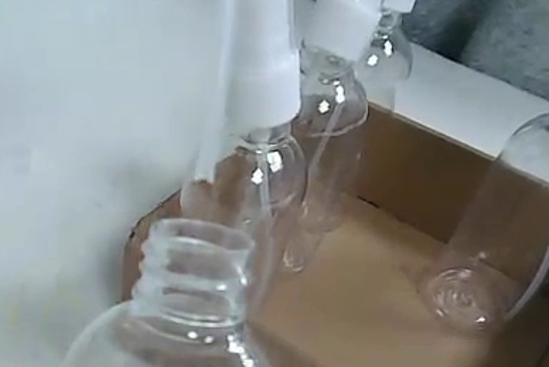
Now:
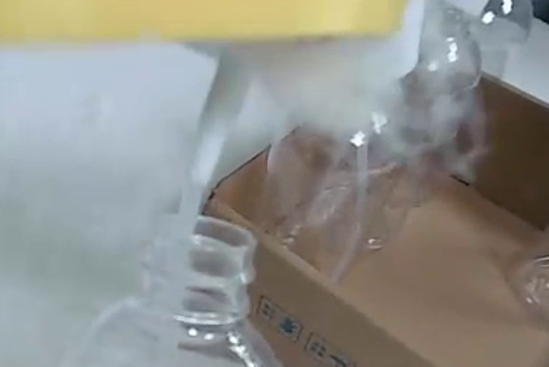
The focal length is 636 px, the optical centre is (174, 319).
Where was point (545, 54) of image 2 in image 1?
[443, 80]
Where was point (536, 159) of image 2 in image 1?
[433, 181]
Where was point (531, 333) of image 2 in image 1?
[442, 341]
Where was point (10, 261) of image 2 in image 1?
out of view
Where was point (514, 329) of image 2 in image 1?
[426, 338]
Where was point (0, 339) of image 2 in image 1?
out of view
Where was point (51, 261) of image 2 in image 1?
out of view
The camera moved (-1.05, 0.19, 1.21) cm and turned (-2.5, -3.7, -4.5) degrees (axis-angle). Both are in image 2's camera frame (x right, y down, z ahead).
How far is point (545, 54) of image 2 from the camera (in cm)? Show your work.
In image 1: (443, 80)
Lens distortion: small
With the camera's turn undone = (443, 80) rotated by (2.5, 3.7, 4.5) degrees = (518, 64)
Parallax in x = 518 - 545 = -27 px
Pixels from centre = 518 - 174 = 344 px
Depth = (focal length * move right - pixels from centre * move ahead) / parallax = (636 * (-1.05) - 344 * 1.21) / (-27) = (-667.8 - 416.24) / (-27) = -1084.04 / (-27) = 40.1 cm
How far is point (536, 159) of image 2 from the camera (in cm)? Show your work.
In image 1: (433, 181)
Lens distortion: small
With the camera's turn undone = (433, 181) rotated by (2.5, 3.7, 4.5) degrees = (497, 170)
Parallax in x = 497 - 536 = -39 px
Pixels from centre = 497 - 174 = 323 px
Depth = (focal length * move right - pixels from centre * move ahead) / parallax = (636 * (-1.05) - 323 * 1.21) / (-39) = (-667.8 - 390.83) / (-39) = -1058.63 / (-39) = 27.1 cm
